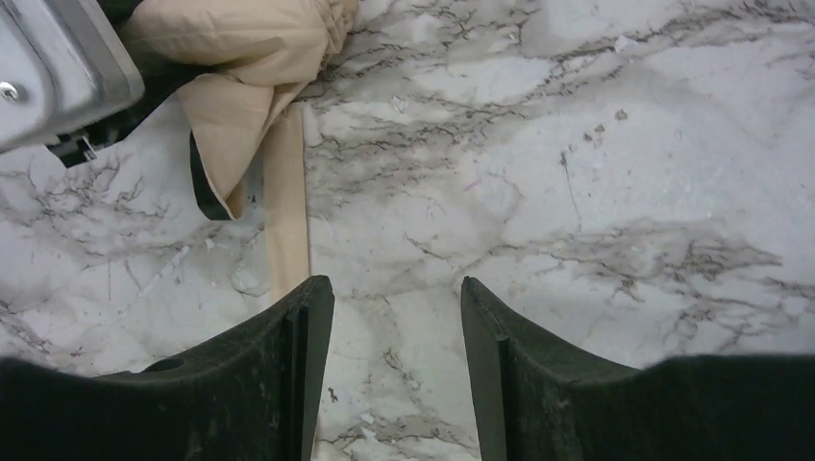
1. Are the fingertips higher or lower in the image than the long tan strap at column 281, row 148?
lower
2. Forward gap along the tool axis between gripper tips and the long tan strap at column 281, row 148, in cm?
13.3
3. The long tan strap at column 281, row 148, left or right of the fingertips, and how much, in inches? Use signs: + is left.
+3.1
